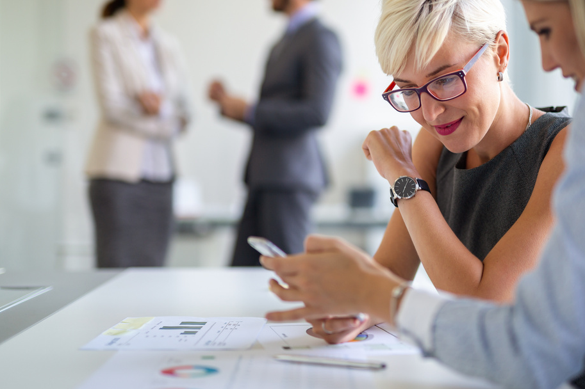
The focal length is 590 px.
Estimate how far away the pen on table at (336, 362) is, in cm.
76.3
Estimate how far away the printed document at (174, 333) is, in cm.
91.0
